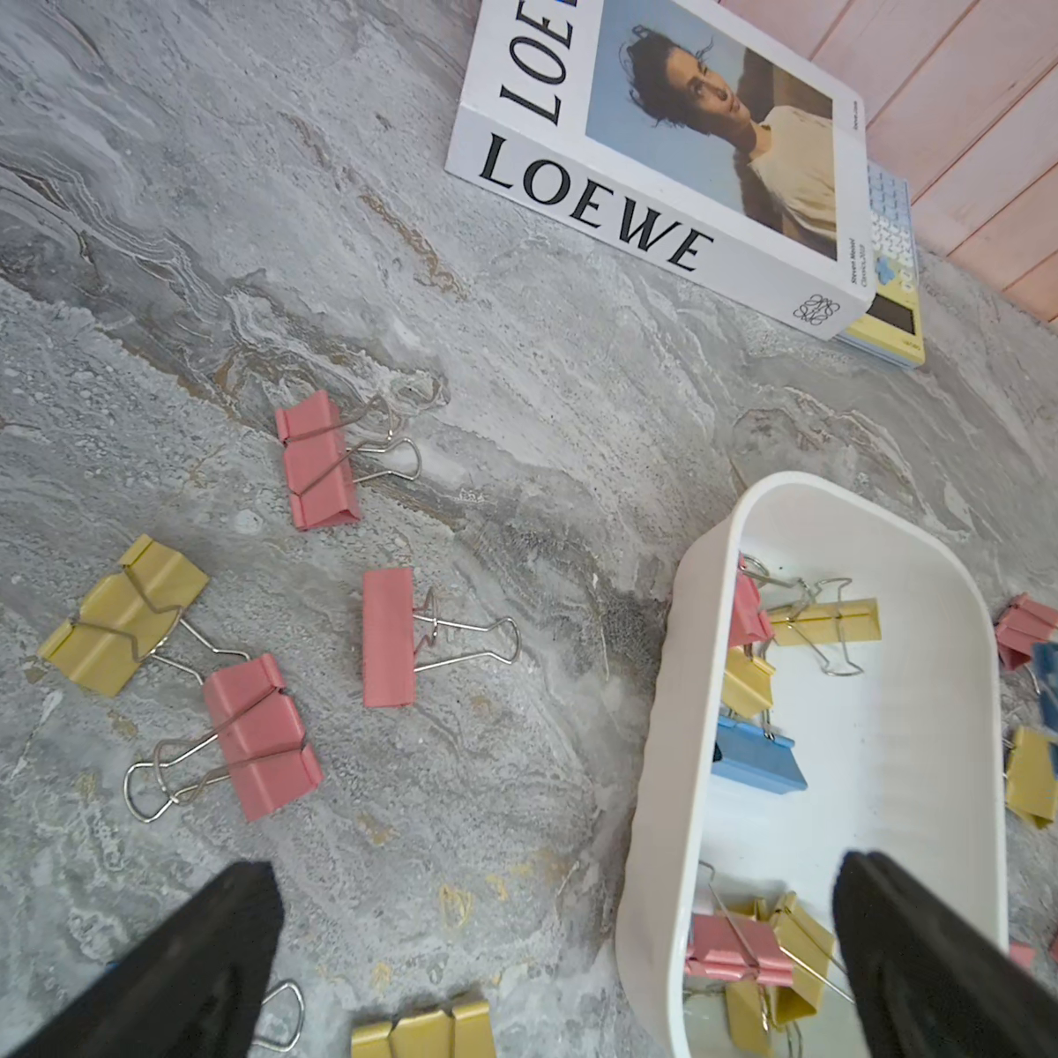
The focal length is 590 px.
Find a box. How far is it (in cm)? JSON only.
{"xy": [644, 119], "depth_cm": 33.3}
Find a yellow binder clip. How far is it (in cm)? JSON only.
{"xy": [1032, 784], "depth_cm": 35.2}
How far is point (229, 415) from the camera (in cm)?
25.1
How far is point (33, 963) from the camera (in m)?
0.187
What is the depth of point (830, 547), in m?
0.316
